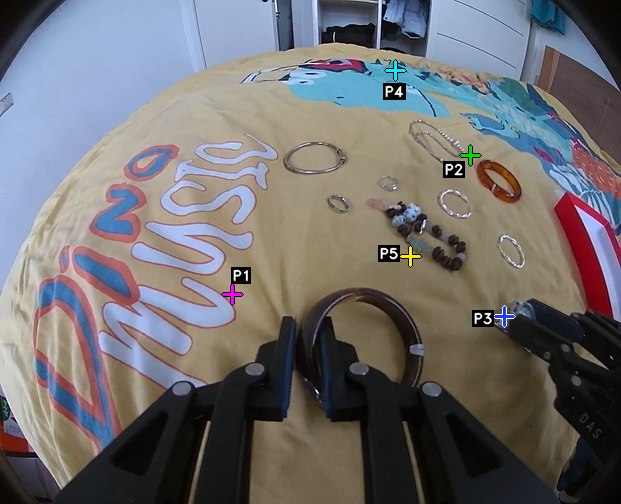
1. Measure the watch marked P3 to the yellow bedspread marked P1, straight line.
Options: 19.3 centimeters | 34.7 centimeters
19.3 centimeters
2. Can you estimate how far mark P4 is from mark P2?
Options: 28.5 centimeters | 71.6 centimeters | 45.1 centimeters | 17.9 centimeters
45.1 centimeters
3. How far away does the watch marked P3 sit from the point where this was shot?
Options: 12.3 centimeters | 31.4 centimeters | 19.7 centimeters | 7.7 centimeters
12.3 centimeters
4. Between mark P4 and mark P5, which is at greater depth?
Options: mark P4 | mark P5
mark P4
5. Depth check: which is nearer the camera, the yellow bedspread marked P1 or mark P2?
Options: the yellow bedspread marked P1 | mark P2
the yellow bedspread marked P1
